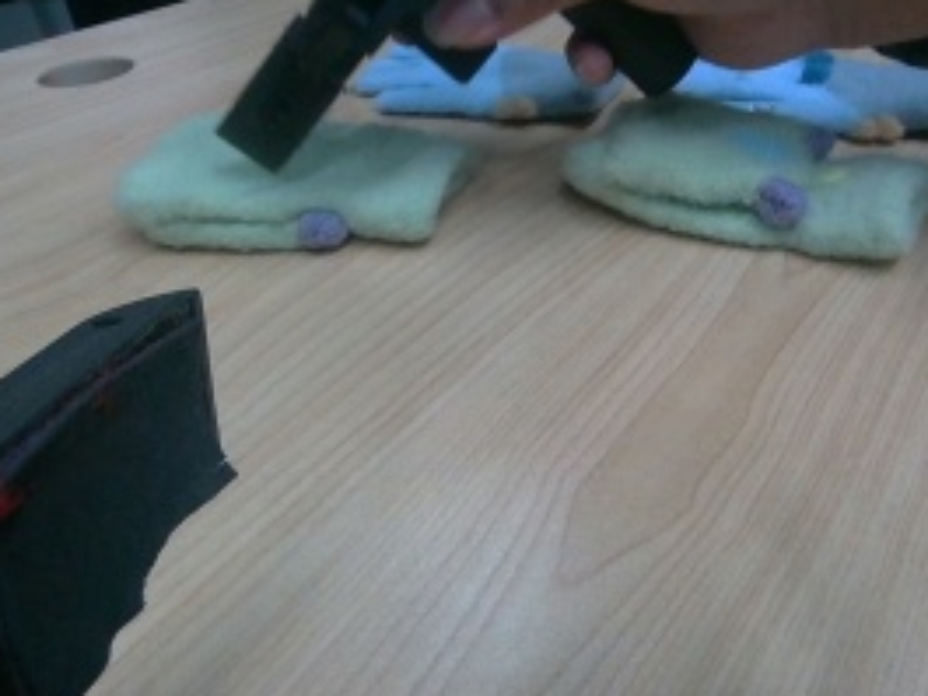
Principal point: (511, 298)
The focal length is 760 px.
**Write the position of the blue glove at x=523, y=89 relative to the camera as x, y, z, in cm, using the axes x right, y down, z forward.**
(0.5, -9.2, 33.5)

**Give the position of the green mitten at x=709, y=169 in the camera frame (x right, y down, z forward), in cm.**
(6.3, -4.1, 24.4)

